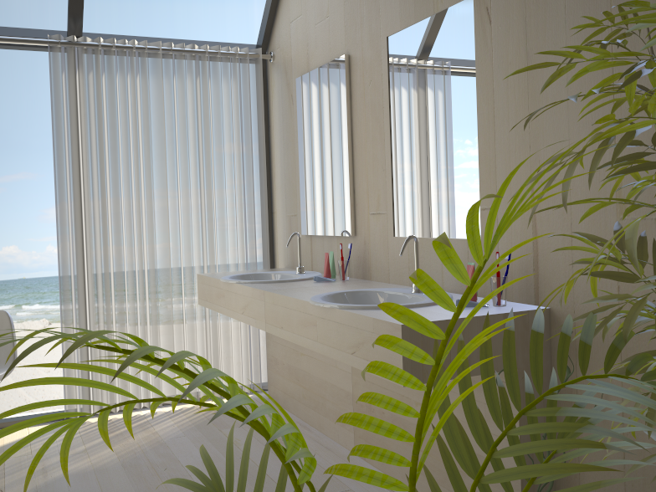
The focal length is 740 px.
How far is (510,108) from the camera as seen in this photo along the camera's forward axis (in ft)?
7.90

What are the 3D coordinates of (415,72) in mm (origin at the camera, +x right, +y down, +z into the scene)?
(354, -703, 2969)

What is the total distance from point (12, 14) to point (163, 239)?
11.1 meters

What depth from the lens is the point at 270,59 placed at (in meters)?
4.51

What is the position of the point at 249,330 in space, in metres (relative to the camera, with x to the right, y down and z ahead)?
(-0.47, 0.51, 4.52)

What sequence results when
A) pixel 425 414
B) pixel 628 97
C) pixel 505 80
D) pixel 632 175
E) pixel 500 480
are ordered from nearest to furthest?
pixel 425 414 < pixel 500 480 < pixel 628 97 < pixel 632 175 < pixel 505 80

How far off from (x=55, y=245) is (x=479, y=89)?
12512 mm

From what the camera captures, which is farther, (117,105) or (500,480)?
(117,105)

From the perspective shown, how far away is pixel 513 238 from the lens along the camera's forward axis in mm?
2435

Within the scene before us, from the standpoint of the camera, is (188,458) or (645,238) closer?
(645,238)

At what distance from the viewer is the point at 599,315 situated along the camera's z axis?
2.09 m

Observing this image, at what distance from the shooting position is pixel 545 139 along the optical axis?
2.26 m

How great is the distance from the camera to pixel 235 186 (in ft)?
14.6

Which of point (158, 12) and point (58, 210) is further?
point (158, 12)

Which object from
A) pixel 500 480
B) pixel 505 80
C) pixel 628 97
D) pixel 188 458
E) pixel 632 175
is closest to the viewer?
pixel 500 480

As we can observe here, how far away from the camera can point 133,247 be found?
4206 mm

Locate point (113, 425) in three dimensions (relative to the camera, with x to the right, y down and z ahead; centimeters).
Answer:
(-114, 96, 405)

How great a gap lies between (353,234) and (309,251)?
62 cm

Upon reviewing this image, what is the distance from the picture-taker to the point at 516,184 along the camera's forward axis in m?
2.40

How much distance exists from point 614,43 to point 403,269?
6.45ft

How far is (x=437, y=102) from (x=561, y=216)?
82cm

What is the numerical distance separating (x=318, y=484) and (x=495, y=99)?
1.67 m

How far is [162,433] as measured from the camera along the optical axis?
12.7 ft
